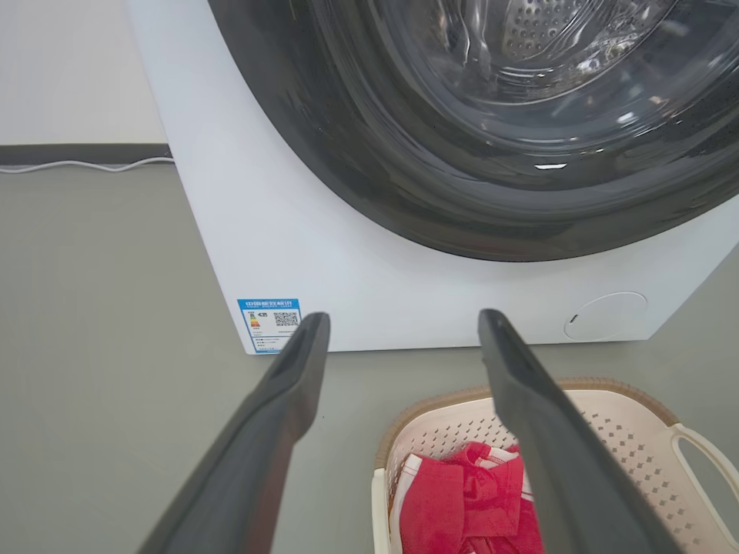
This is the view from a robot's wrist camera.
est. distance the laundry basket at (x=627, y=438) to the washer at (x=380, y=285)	0.293 m
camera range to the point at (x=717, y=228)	0.349 m
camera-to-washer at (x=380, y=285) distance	0.392 m
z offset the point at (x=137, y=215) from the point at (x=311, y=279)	0.271 m
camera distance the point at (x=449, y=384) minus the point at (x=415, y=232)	0.156 m
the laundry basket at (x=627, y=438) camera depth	0.334 m
